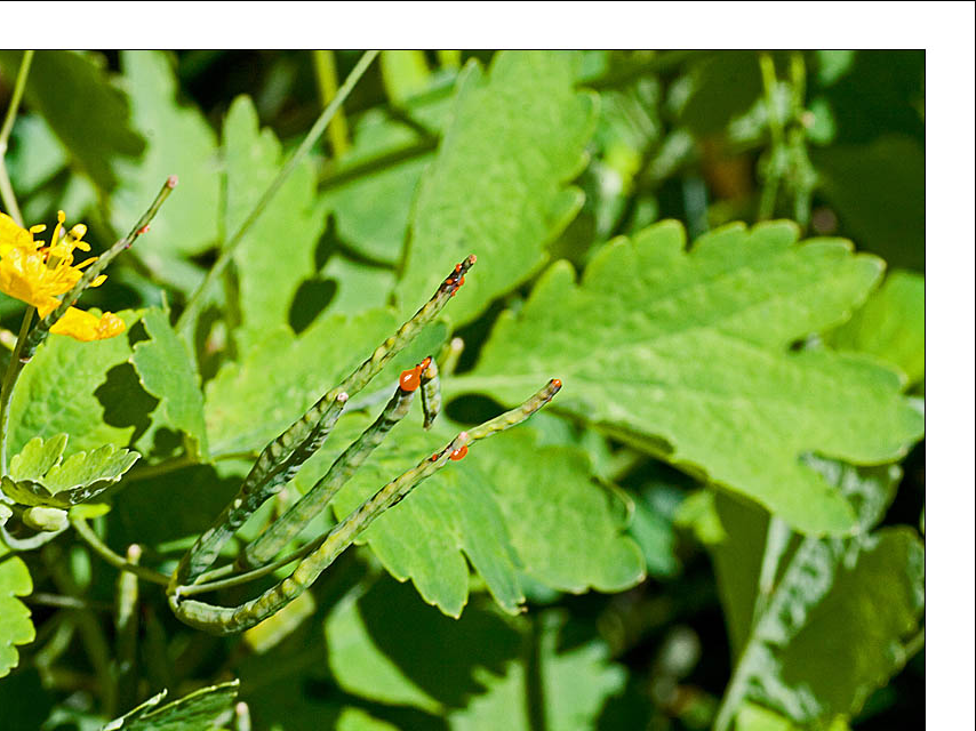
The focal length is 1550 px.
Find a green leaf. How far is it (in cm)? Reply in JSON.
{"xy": [714, 359], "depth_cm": 19.9}
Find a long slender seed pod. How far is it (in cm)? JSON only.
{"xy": [346, 530], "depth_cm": 14.5}
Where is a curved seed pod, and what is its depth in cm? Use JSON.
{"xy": [325, 486], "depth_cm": 14.9}
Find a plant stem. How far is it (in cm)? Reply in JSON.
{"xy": [270, 193], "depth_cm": 18.9}
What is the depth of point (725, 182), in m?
0.278
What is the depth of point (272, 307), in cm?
19.3
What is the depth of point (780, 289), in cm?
20.0
